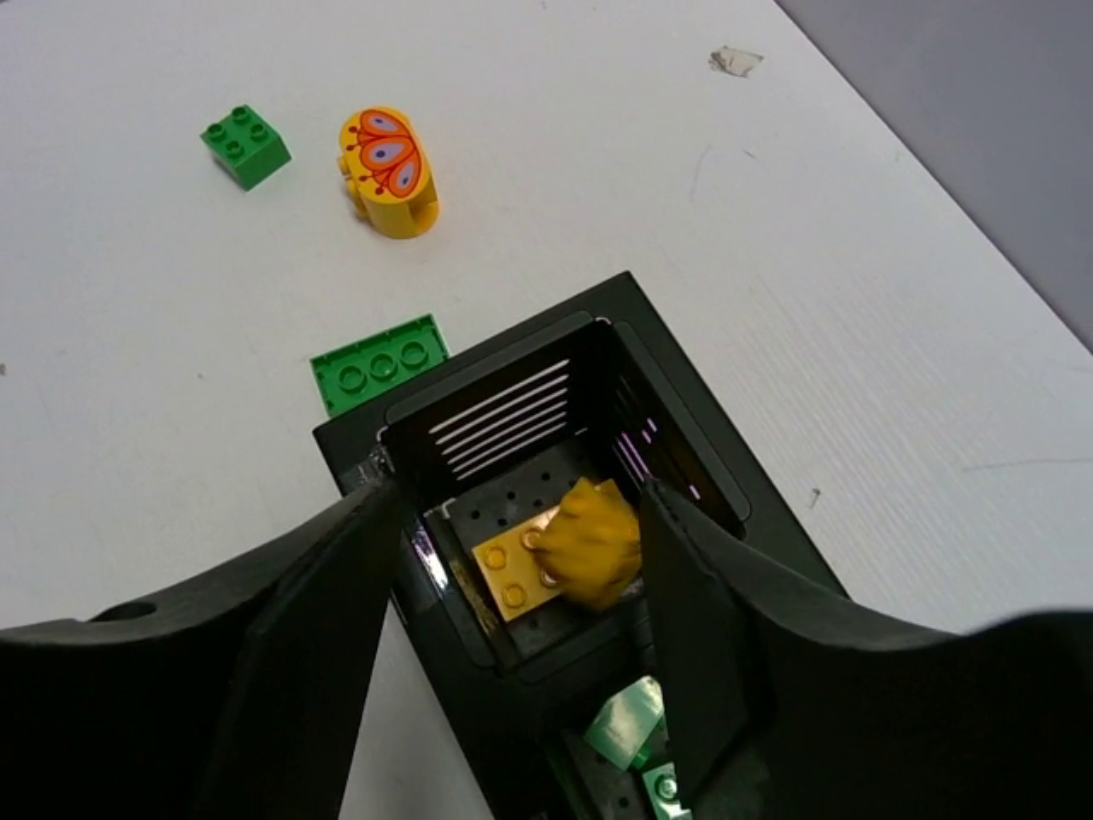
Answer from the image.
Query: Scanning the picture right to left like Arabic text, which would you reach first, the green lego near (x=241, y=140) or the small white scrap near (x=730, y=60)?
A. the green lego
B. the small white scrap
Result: B
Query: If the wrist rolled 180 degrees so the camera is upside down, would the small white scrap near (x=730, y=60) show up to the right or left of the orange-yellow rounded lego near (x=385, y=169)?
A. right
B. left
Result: B
